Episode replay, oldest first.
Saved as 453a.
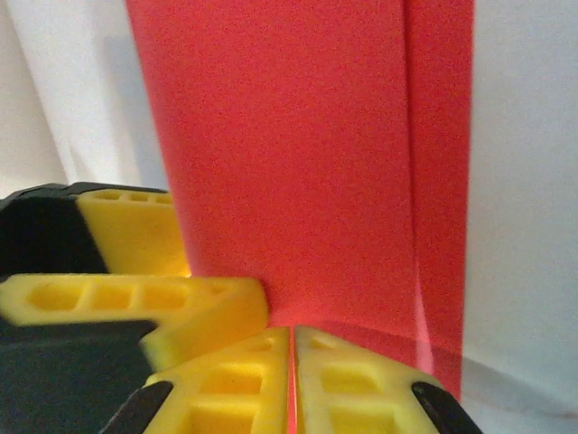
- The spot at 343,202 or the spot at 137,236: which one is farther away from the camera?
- the spot at 137,236
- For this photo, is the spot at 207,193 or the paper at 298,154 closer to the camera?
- the paper at 298,154
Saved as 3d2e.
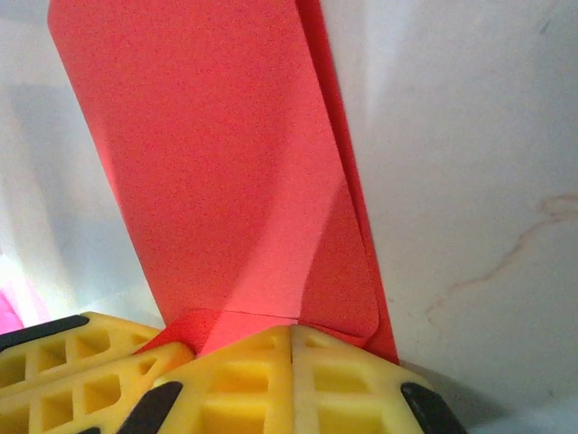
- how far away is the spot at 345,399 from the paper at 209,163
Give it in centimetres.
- 6.7 cm
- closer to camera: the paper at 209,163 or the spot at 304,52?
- the spot at 304,52
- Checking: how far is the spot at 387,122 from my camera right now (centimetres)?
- 6.3 cm
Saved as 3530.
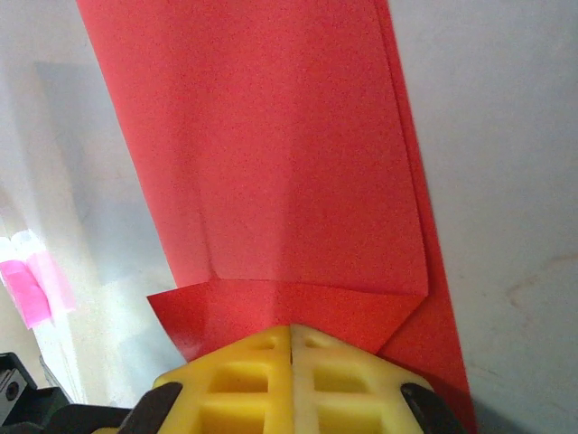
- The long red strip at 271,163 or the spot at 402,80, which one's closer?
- the spot at 402,80
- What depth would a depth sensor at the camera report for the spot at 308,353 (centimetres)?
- 7.5 cm
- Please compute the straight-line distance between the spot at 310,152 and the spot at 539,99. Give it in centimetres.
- 3.9 cm
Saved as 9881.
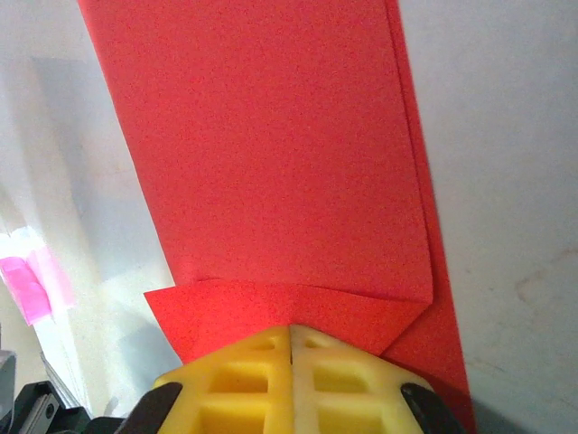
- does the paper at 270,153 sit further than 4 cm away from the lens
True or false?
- true
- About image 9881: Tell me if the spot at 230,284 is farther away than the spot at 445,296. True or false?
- true
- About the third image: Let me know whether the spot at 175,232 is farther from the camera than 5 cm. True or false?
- true
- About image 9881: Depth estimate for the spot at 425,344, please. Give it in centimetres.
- 6.7 cm
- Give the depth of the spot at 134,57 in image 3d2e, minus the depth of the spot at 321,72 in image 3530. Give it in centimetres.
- 4.2 cm
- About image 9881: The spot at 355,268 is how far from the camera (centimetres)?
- 7.3 cm
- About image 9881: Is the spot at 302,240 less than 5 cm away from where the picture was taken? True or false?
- false
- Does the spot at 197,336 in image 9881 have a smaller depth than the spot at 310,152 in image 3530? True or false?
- false
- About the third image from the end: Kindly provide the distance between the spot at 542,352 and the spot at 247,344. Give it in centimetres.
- 5.5 cm
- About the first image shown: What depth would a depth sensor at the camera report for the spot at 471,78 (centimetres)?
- 6.5 cm
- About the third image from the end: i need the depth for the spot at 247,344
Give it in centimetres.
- 7.9 cm
